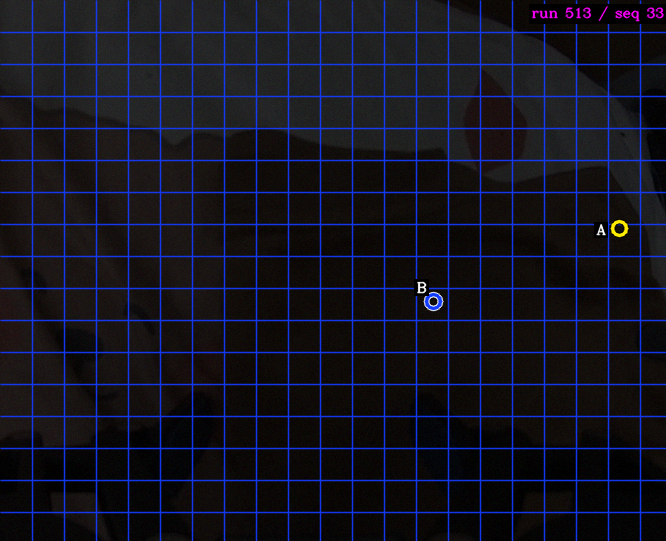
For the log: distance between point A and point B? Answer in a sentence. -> A string stretched from point A to point B would measure 16.4 cm.
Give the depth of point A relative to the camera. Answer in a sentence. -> In camera coordinates, point A has a depth of 26.1 cm.
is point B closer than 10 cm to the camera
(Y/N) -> N
